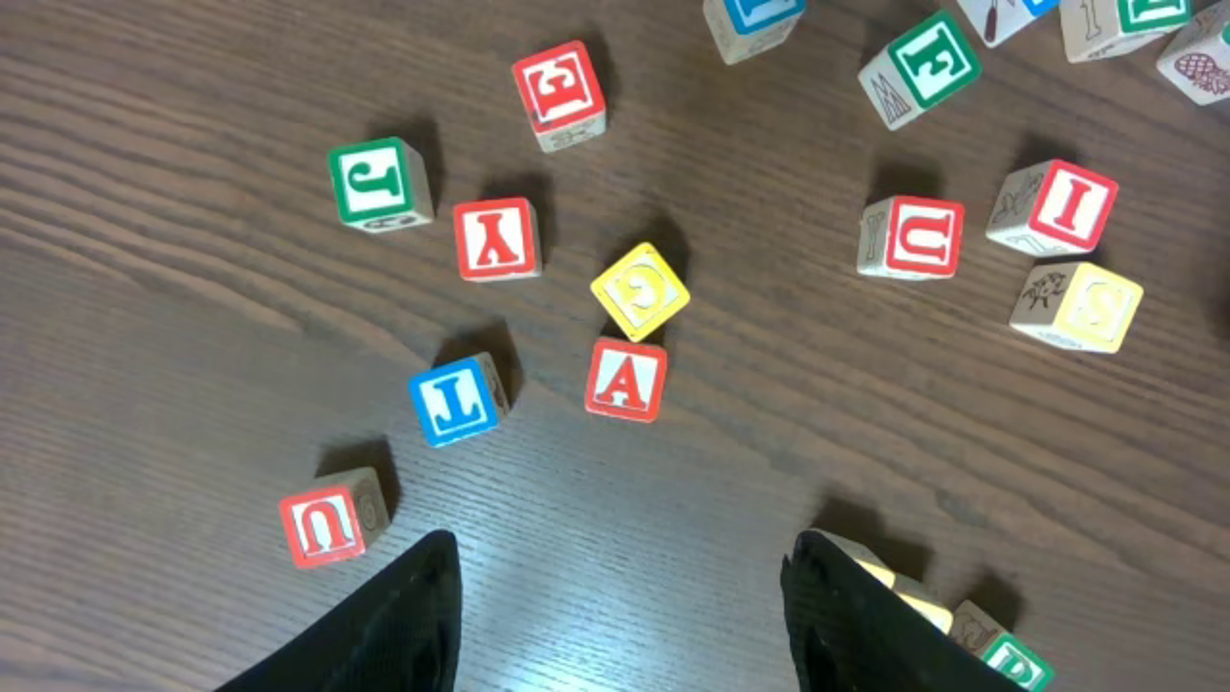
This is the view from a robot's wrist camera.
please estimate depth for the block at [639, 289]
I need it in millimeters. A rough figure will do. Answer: 251
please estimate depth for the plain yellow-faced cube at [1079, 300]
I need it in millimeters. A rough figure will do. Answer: 253
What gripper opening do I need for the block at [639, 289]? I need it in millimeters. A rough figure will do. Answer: 29
